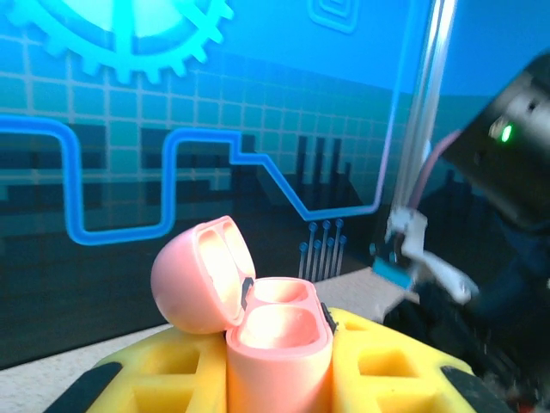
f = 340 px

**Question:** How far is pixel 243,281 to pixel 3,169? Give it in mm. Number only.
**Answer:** 391

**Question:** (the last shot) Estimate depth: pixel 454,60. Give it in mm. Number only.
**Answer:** 681

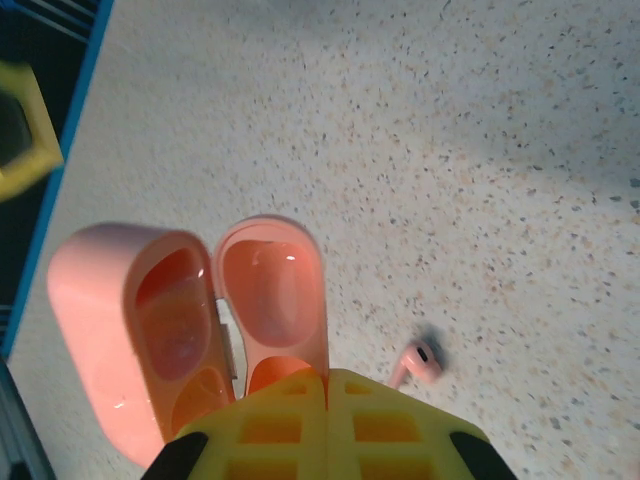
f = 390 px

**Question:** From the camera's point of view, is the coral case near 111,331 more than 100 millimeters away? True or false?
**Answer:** False

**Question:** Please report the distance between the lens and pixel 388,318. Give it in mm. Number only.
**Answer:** 217

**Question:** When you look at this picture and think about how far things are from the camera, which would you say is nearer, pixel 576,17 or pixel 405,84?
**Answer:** pixel 576,17

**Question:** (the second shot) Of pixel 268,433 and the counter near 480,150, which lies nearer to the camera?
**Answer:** pixel 268,433

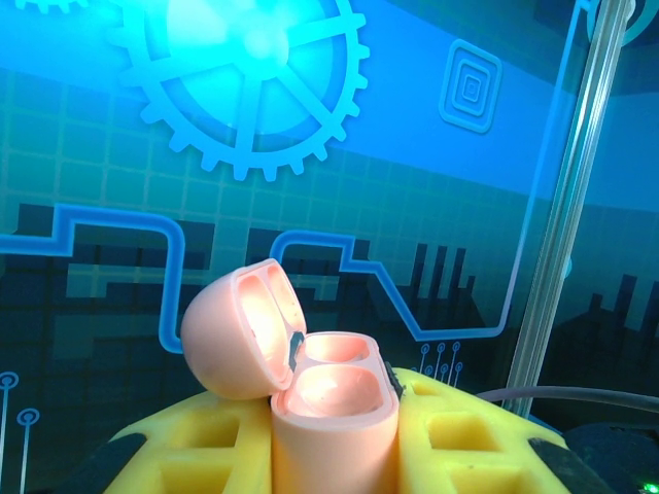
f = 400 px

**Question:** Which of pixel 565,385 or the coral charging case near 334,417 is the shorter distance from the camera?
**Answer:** coral charging case near 334,417

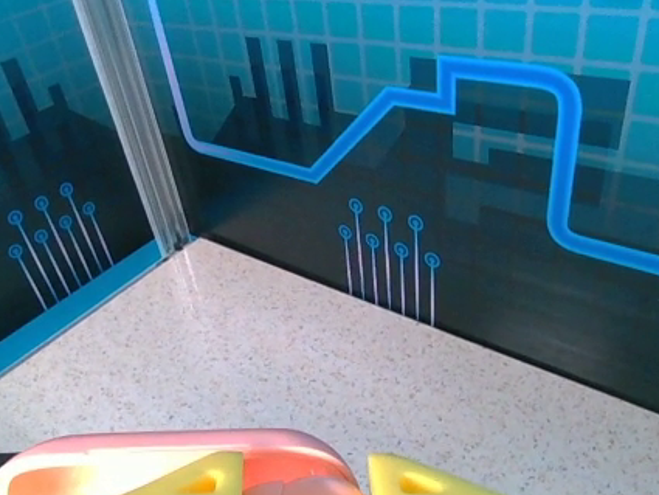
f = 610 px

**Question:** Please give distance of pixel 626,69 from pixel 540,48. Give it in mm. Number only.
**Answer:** 61

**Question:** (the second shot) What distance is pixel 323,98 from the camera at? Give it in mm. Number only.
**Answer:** 267

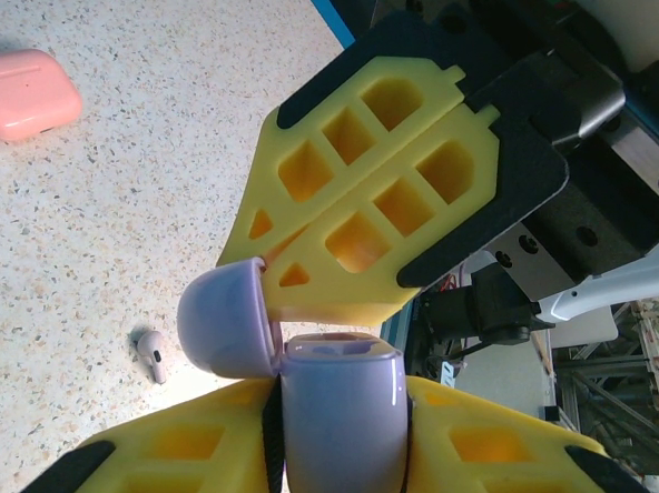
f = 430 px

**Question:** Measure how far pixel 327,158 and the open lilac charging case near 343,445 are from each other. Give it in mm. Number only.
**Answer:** 55

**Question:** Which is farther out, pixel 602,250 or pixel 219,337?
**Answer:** pixel 602,250

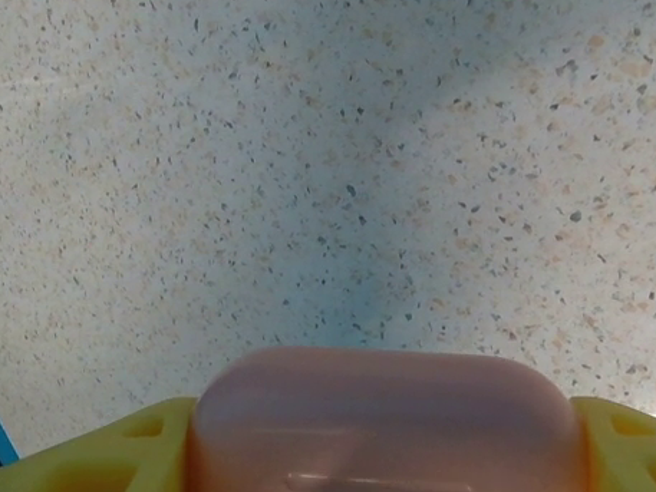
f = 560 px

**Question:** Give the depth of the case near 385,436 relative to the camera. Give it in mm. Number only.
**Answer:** 76

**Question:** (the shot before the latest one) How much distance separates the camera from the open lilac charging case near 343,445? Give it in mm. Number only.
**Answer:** 70

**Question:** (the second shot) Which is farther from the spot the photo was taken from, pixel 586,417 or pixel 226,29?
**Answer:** pixel 226,29

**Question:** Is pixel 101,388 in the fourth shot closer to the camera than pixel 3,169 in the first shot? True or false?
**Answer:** False

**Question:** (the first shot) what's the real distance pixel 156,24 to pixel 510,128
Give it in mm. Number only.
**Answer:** 406

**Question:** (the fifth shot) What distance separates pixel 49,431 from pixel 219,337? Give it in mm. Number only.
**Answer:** 207

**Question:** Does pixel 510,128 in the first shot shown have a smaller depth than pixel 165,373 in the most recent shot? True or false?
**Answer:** True

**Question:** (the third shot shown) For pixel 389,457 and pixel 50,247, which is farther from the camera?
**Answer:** pixel 50,247

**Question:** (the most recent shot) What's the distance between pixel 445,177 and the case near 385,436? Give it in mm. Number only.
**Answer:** 121

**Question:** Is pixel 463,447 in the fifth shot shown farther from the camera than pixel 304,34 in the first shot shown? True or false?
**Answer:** False

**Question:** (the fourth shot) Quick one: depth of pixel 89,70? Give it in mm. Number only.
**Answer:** 750

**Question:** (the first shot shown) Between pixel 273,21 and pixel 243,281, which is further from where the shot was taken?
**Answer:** pixel 273,21

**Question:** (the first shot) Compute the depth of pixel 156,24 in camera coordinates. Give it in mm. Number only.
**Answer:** 407

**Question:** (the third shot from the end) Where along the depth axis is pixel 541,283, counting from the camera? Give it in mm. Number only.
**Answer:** 558

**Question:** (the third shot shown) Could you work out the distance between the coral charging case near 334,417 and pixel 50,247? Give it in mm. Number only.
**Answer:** 397

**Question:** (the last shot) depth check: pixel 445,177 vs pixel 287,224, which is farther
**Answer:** pixel 287,224

